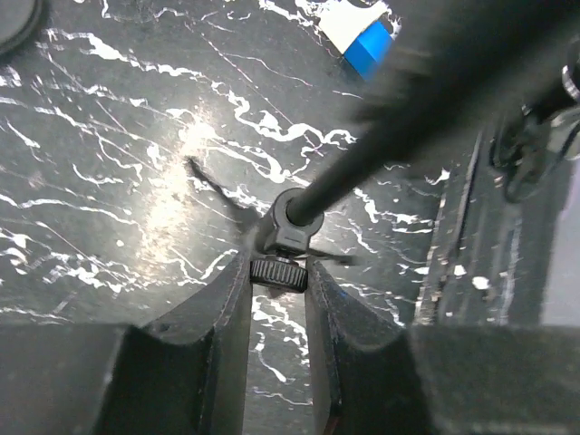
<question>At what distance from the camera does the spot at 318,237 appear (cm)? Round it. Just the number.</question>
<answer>34</answer>
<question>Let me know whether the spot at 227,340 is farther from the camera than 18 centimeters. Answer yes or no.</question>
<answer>no</answer>
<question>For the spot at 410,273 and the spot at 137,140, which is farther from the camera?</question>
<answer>spot at 410,273</answer>
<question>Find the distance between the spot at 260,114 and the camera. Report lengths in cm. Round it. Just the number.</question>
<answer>34</answer>
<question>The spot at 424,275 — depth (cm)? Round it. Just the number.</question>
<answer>37</answer>
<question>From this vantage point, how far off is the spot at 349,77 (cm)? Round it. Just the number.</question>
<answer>36</answer>
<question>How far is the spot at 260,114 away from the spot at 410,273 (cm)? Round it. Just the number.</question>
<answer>22</answer>
